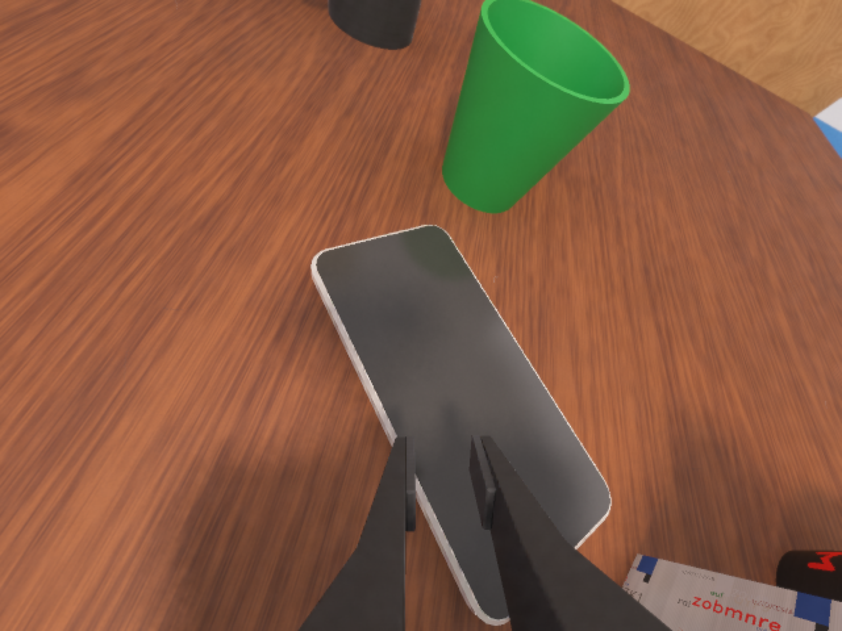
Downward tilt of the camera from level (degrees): 59 deg
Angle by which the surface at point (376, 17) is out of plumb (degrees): 0 deg
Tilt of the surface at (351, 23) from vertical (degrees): 0 deg
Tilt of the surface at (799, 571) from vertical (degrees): 9 deg
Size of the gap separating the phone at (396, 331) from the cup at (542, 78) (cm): 3.4 centimetres
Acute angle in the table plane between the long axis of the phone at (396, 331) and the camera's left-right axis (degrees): 60 deg
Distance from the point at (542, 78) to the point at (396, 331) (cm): 11.8 centimetres
